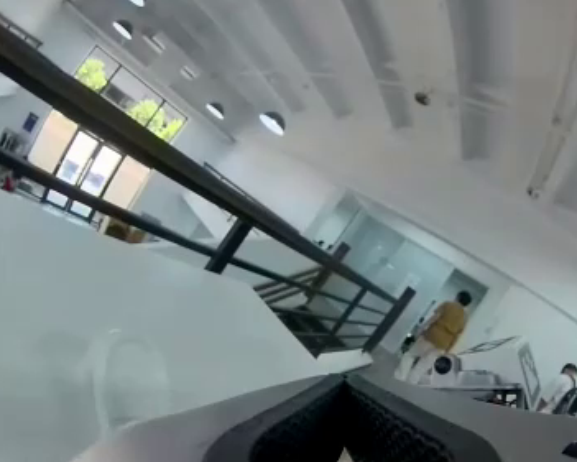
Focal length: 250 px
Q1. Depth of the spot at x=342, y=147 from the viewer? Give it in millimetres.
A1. 5648 mm

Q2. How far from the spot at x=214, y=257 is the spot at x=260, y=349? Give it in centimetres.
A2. 53.9 cm

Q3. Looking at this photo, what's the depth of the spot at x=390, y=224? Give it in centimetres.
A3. 575.8 cm

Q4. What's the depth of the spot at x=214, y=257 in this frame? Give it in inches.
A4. 42.9 in

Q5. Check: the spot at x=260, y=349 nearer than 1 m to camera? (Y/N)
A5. Y

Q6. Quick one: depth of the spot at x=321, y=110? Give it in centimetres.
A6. 612.9 cm

